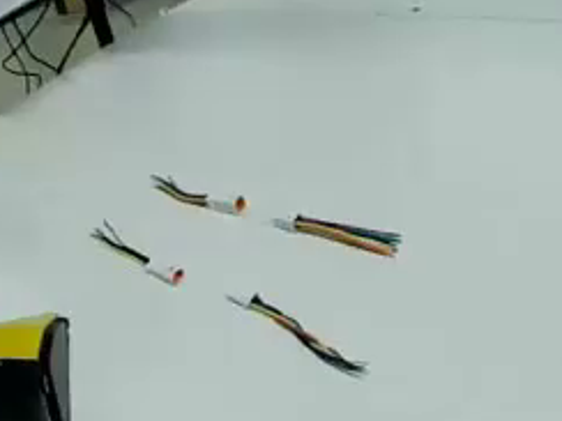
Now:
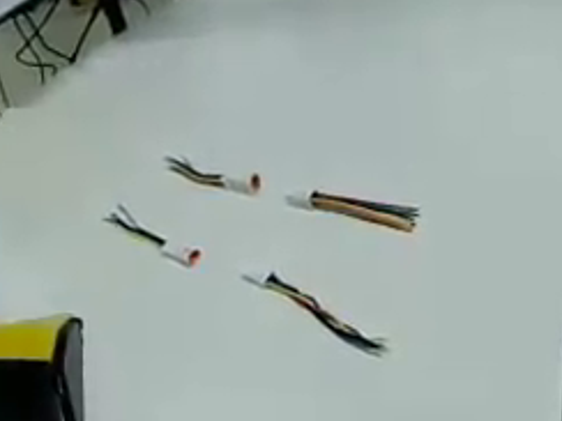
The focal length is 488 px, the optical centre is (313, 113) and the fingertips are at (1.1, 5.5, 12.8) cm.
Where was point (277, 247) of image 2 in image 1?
[260, 268]
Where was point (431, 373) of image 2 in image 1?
[414, 397]
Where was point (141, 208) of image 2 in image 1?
[126, 225]
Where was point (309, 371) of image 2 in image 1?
[292, 392]
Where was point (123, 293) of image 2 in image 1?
[106, 308]
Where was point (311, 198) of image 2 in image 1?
[294, 221]
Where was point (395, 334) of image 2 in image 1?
[374, 357]
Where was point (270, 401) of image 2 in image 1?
[253, 420]
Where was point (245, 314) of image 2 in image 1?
[227, 334]
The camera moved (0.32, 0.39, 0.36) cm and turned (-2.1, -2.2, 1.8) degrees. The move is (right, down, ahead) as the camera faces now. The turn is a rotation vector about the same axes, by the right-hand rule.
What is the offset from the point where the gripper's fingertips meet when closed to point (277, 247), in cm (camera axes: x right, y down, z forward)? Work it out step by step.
Match in image 1: (260, 268)
Lens distortion: small
Without the rotation = (260, 268) rotated by (2.1, 2.2, -1.8) degrees = (284, 249)
Disparity in x = 284 - 277 = 7 px, too small to triangulate
Depth by eye ~ 27.2 cm
Right of the camera ~ -2.0 cm
Down from the camera ~ 7.7 cm
Offset = (right, down, depth) - fingertips = (-2.0, 7.7, 27.2) - (1.1, 5.5, 12.8) = (-3.1, 2.2, 14.4) cm
Between the fingers? no
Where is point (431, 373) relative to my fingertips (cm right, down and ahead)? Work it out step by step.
Match in image 1: (414, 397)
Lens distortion: too large to triangulate
Depth by eye ~ 18.3 cm
Right of the camera ~ 5.1 cm
Down from the camera ~ 11.2 cm
Offset = (right, down, depth) - fingertips = (5.1, 11.2, 18.3) - (1.1, 5.5, 12.8) = (4.0, 5.7, 5.5) cm
Between the fingers? no
